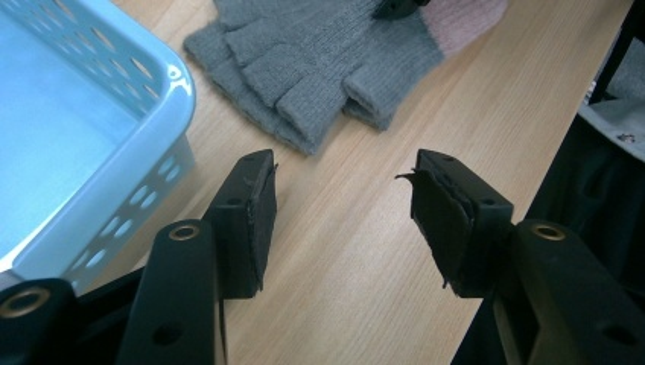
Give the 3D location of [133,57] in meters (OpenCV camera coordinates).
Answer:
(-0.058, -0.038, 0.100)

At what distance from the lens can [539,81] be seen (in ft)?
0.758

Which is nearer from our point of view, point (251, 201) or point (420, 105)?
point (251, 201)

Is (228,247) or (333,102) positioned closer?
(228,247)

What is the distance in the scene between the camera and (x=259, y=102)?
175 millimetres

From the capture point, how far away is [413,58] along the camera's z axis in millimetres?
196

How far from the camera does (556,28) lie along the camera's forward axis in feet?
0.806

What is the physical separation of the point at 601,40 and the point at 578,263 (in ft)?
0.925

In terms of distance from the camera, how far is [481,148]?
8.21 inches

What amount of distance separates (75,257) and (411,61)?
0.607 ft

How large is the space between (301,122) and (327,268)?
7.7 centimetres

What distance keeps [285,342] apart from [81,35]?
152mm

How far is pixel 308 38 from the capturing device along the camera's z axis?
184 mm

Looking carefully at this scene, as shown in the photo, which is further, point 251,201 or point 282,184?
point 282,184

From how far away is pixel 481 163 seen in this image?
20.6 centimetres

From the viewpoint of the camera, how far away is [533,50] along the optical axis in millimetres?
236

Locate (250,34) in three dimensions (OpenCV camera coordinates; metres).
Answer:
(-0.040, -0.082, 0.181)

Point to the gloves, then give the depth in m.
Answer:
(320,69), 0.182 m
